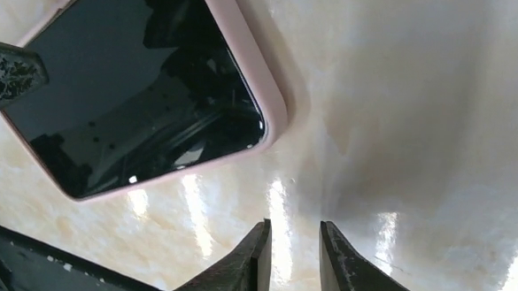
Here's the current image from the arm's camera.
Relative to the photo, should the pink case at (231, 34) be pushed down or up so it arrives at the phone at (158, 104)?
down

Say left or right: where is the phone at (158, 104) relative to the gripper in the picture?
left

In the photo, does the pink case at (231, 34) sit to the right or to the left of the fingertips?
left

